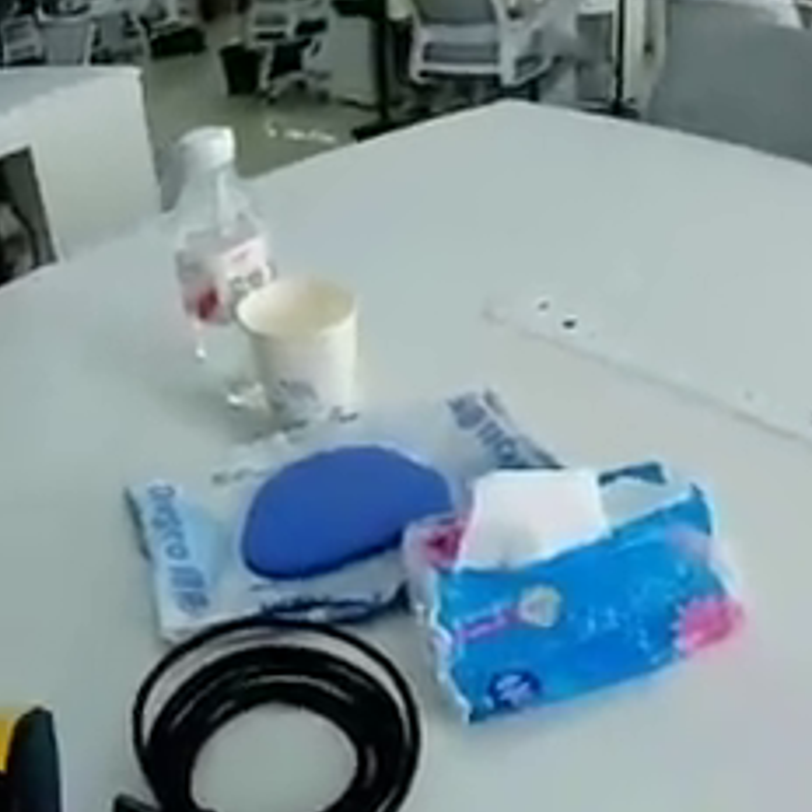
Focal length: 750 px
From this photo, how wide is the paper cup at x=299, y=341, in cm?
I'd put it at 6.0 cm.
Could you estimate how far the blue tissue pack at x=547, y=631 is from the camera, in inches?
The depth is 11.8 in.
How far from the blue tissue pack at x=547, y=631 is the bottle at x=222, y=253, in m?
The distance is about 0.285 m.
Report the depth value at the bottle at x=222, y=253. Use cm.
The bottle at x=222, y=253 sits about 42.2 cm away.
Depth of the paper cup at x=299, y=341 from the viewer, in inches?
Somewhere near 15.6 in.
